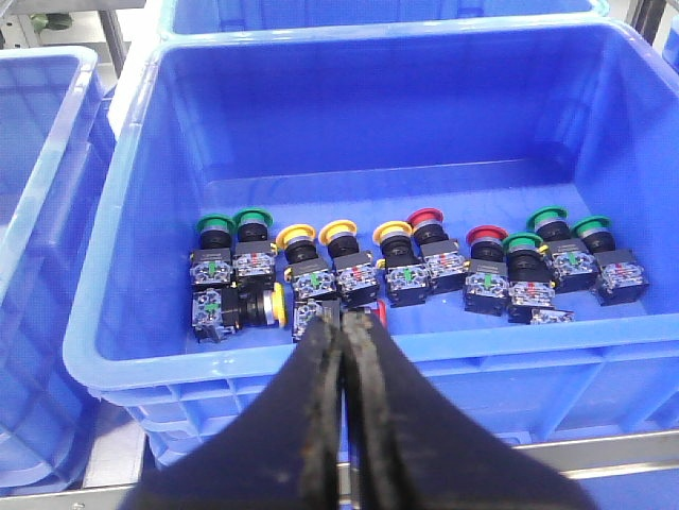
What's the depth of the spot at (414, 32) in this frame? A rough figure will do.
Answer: approx. 46 cm
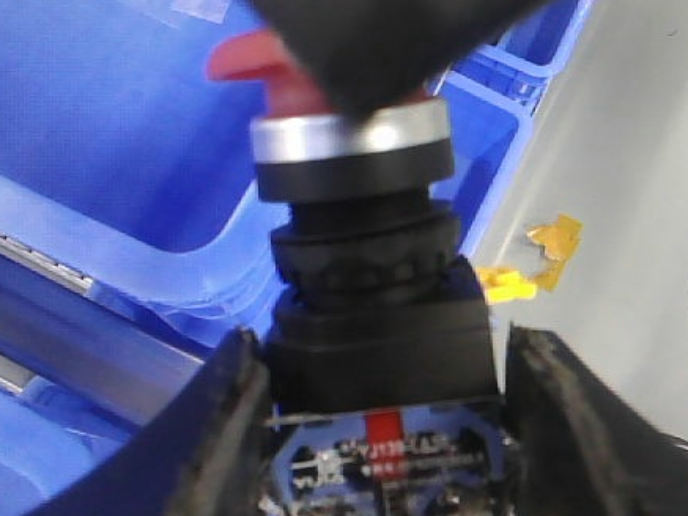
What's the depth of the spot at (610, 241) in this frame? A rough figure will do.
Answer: approx. 107 cm
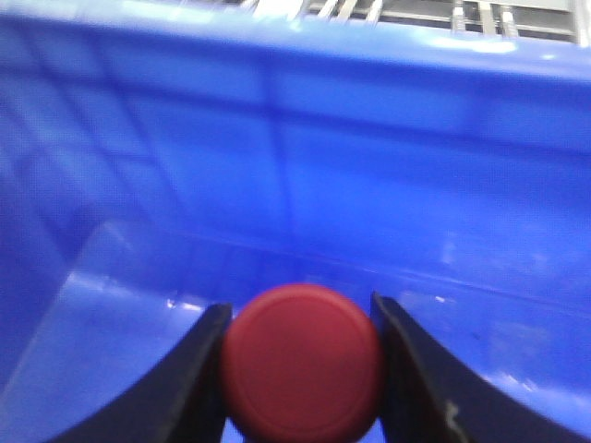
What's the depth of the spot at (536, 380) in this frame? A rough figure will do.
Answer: approx. 23 cm
